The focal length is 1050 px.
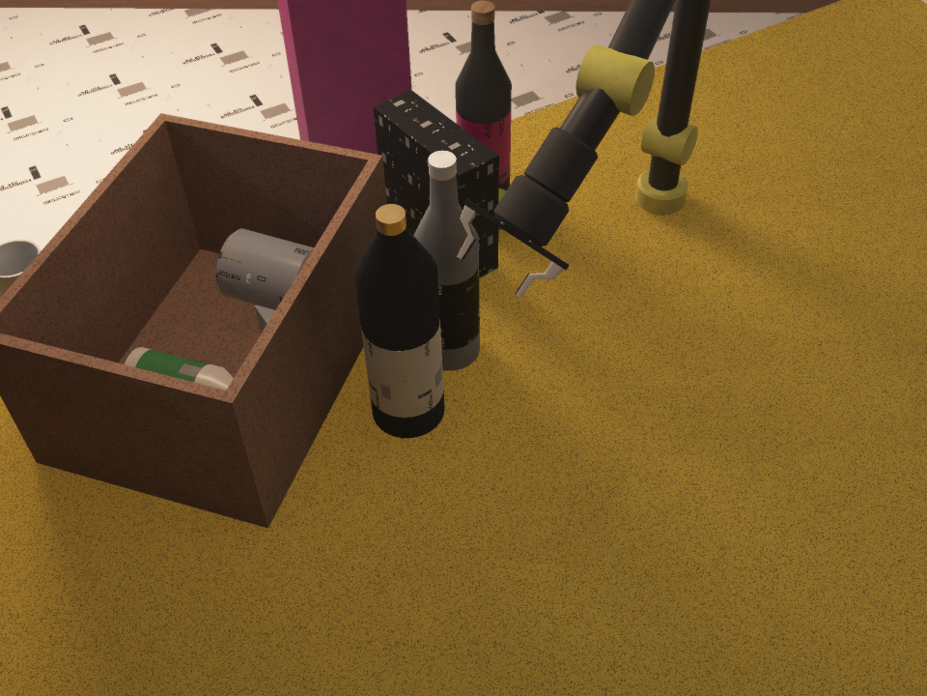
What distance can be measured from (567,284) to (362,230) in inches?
12.39

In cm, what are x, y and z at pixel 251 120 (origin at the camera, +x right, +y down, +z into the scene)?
(-66.0, -70.8, 327.8)

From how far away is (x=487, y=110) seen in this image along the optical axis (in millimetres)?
1402

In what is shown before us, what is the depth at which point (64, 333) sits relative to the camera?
3.980 feet

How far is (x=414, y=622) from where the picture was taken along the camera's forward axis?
3.582ft

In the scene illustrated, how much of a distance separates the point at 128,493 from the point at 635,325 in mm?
659

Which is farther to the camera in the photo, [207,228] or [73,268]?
[207,228]

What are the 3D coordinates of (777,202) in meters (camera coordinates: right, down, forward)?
(0.456, -0.211, 1.526)

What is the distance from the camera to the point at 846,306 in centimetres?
138.3

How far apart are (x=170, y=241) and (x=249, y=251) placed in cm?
19.5

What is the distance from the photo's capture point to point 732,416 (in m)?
1.265

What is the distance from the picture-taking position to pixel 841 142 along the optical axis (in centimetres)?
161.8

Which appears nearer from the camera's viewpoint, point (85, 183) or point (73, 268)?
point (73, 268)

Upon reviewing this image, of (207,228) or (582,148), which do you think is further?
(207,228)

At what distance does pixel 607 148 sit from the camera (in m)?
1.619

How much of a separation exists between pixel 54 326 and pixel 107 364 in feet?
0.618

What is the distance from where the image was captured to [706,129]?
164.7 cm
